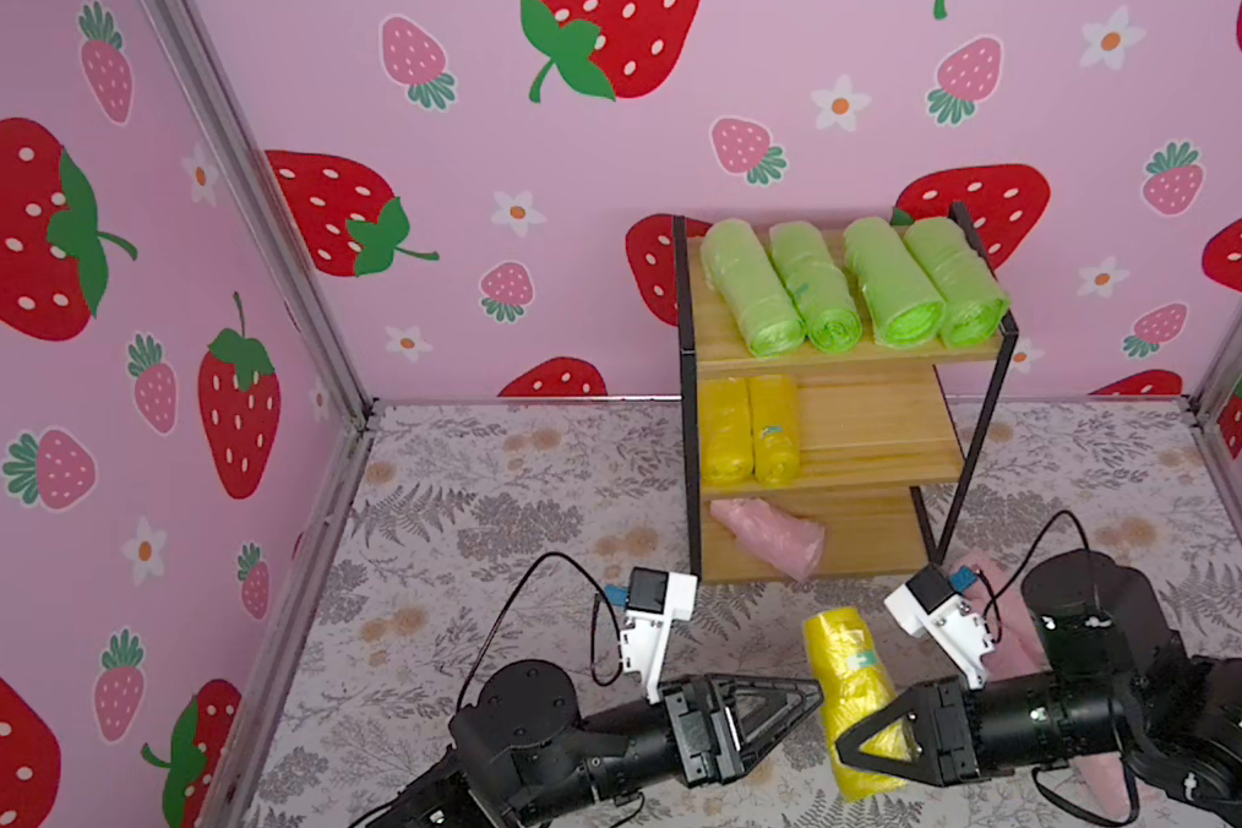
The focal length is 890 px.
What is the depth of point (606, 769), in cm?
57.2
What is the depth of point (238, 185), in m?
0.969
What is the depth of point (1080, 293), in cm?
113.9
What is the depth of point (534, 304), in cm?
114.8
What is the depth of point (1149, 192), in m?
1.032
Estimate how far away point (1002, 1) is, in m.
0.875
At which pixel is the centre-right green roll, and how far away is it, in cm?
(969, 301), 77.5 cm
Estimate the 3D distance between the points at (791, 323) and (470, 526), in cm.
53.9
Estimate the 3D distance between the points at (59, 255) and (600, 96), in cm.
51.2
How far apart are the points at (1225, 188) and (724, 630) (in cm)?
76.9
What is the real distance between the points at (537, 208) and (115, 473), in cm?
51.8
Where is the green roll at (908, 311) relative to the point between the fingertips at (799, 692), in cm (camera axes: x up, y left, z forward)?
29.9, -10.6, 15.0
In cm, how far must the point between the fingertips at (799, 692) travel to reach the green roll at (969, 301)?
37.3
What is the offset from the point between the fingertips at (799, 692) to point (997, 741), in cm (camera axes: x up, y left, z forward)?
-1.7, -12.2, -6.3
